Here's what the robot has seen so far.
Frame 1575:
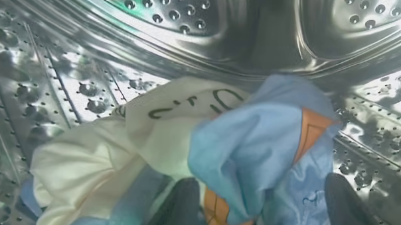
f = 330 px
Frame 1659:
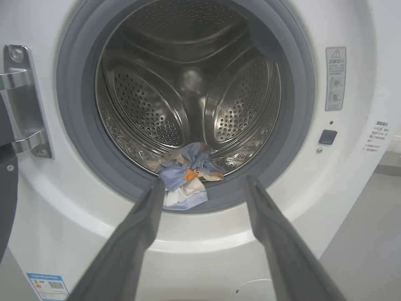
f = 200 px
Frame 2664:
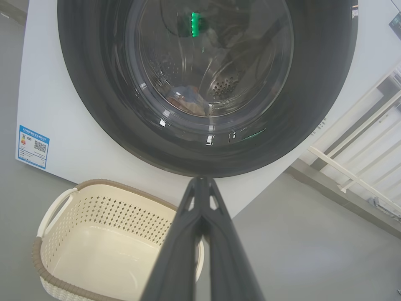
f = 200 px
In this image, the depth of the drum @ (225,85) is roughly 40.3 cm.
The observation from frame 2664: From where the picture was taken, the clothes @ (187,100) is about 42.5 cm away.
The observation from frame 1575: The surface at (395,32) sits 28.1 cm from the camera.
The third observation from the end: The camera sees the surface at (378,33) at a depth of 28.7 cm.
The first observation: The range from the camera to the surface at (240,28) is 31.0 cm.
